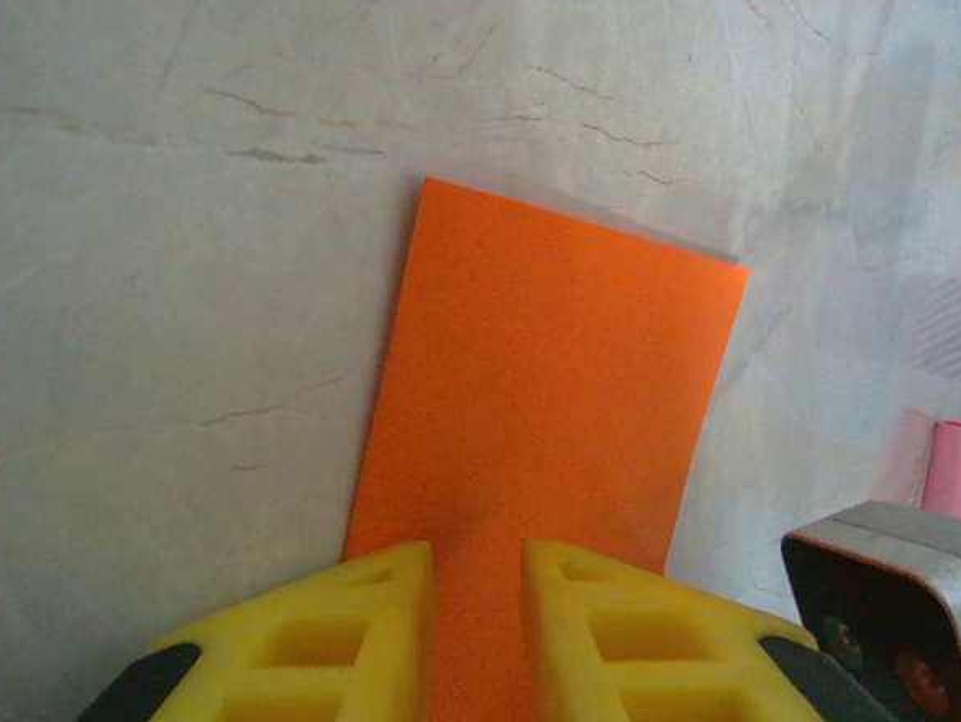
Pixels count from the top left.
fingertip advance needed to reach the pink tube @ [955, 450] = 260 mm.
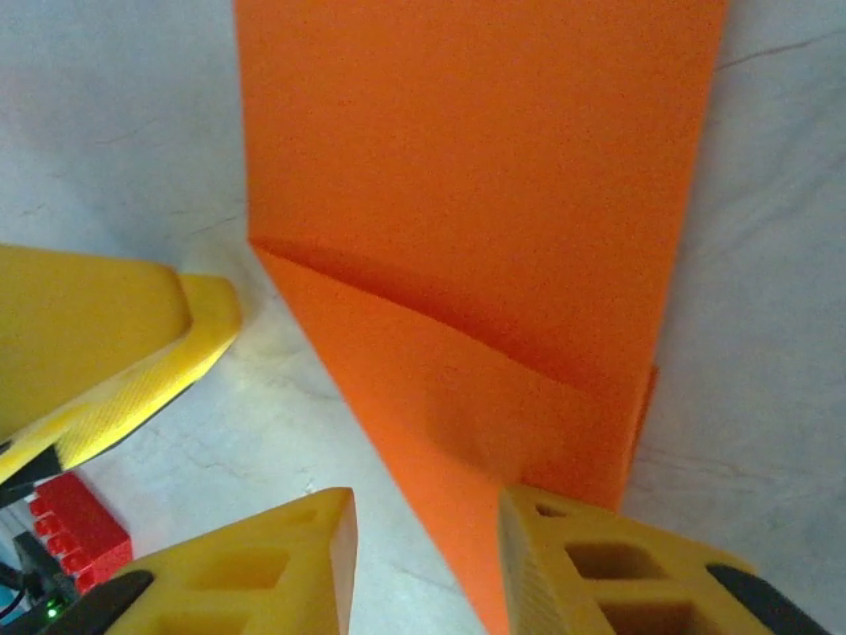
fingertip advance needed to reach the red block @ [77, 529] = 120 mm.
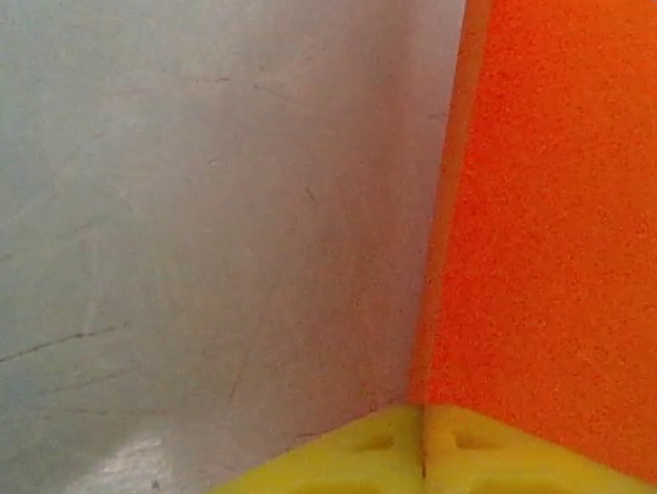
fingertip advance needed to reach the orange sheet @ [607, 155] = 51 mm.
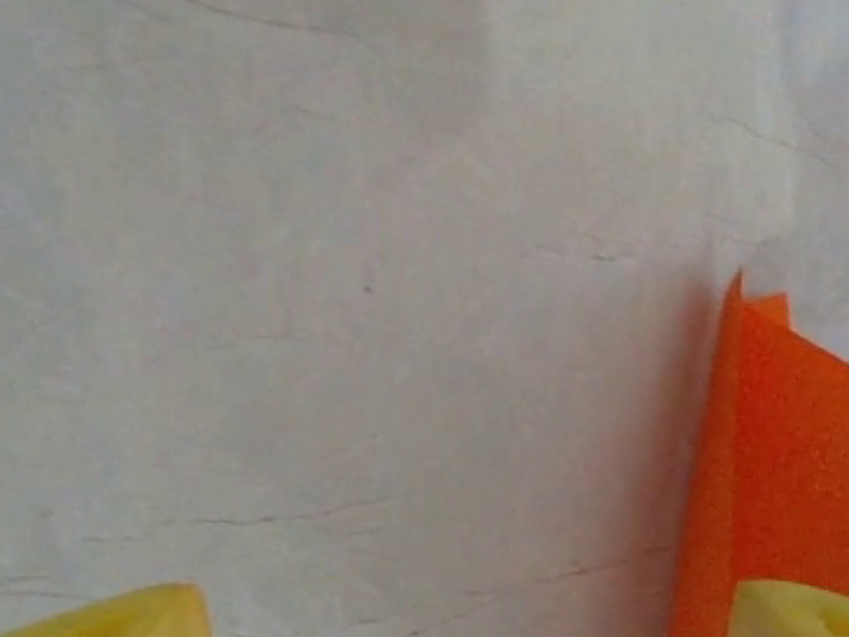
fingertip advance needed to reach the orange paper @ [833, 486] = 125 mm.
